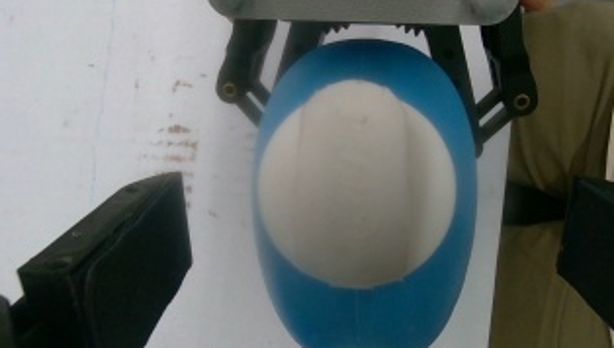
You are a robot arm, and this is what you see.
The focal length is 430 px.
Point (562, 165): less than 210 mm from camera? No.
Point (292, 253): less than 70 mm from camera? No.
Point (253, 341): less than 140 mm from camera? No.
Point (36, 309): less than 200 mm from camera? Yes.
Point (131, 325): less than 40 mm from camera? No.
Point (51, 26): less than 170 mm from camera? No.
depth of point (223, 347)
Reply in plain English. I'd estimate 313 mm.
